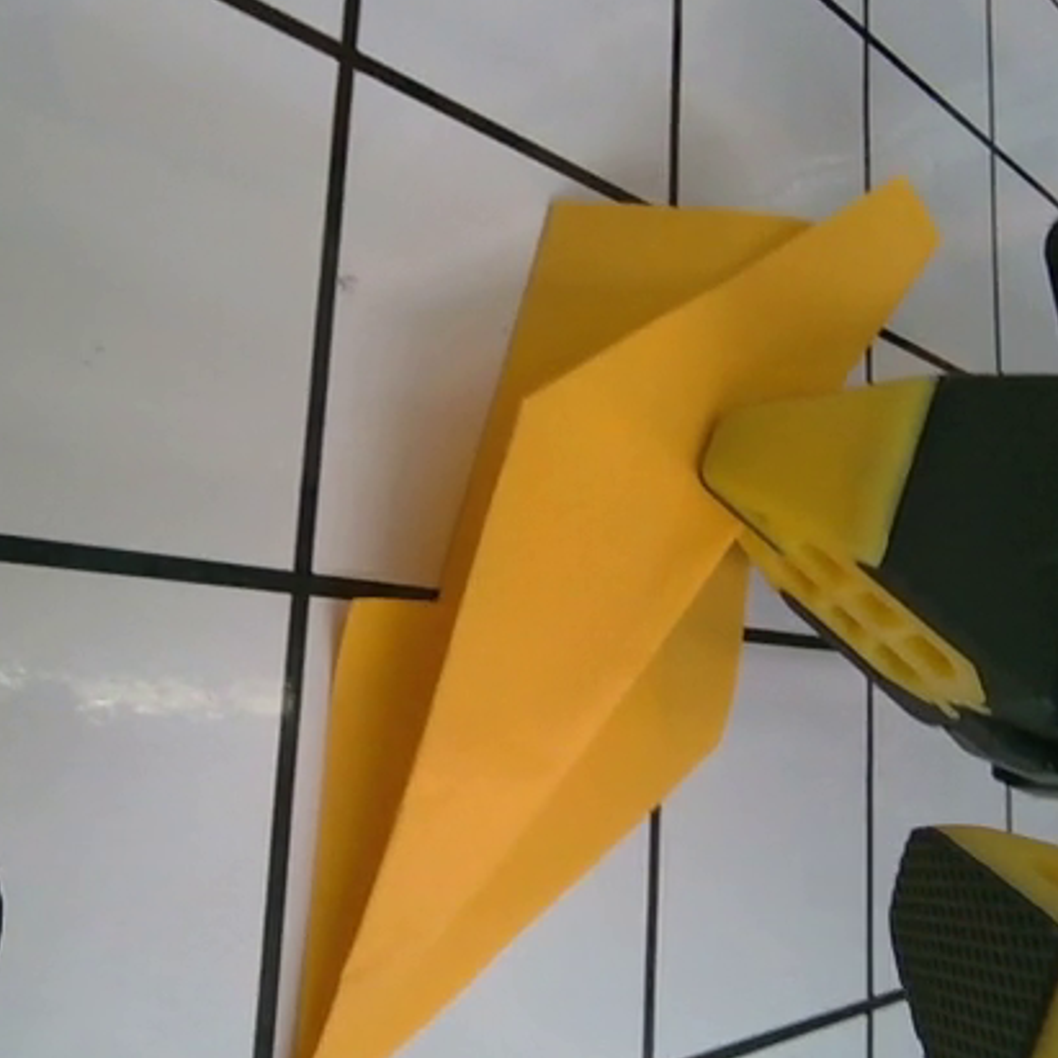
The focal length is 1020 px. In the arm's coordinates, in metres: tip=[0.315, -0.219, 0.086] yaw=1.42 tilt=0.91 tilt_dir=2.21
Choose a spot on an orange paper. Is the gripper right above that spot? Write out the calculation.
Orange paper: pixel (523, 714)
Going straight down, the gripper lands at: (95, 781)
Error right in the picture ≈ 0.070 m
Error up in the picture ≈ 0.008 m
Picture right, in the arm's axes = (cos(yaw), sin(yaw)) = (cos(1.42), sin(1.42)) = (0.150, 0.989)
Picture up, in the arm's axes = (-sin(yaw), cos(yaw)) = (-0.989, 0.150)
Move = error right × picture right + error up × picture up = 0.070 × (0.150, 0.989) + 0.008 × (-0.989, 0.150) = (0.003, 0.070) m
Goal = tip + move = (0.315, -0.219) + (0.003, 0.070) = (0.318, -0.149) m
Length of the move = √(0.003² + 0.070²) = 0.070 m
Lined up (within 0.02 m)? 0.070 ≥ 0.02, so no
